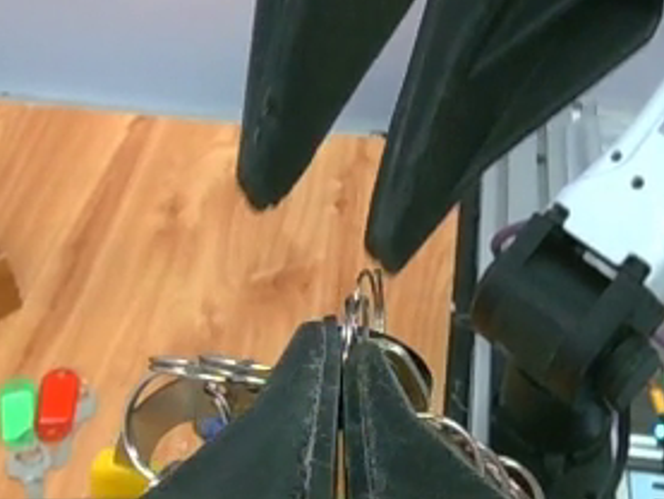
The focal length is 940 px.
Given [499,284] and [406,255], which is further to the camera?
[499,284]

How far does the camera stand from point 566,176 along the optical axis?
27.71 inches

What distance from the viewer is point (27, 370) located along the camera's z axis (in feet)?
1.884

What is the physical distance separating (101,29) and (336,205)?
261 mm

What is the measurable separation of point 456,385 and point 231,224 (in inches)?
7.89

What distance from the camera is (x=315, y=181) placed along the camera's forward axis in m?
0.696

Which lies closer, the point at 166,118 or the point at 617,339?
the point at 617,339

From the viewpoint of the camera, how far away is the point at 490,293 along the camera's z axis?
457 mm

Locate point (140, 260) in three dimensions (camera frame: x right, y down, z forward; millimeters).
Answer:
(-130, 7, 639)

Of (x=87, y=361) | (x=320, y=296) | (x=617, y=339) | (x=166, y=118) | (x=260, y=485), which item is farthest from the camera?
(x=166, y=118)

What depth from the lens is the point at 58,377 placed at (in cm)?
56.2

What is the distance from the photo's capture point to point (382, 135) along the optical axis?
2.520 ft

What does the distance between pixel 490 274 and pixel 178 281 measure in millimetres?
245

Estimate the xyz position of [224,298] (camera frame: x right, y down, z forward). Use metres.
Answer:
(-0.070, 0.032, 0.615)

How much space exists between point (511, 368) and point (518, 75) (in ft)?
1.125

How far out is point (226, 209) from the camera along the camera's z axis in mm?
674

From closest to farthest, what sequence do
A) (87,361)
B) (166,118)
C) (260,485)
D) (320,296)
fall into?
(260,485), (87,361), (320,296), (166,118)

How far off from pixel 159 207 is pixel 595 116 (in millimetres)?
356

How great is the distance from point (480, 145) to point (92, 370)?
445mm

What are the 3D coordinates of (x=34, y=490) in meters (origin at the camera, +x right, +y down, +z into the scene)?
(-0.164, 0.133, 0.518)

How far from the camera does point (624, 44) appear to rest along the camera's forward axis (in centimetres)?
18.5

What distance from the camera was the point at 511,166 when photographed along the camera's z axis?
0.711 m
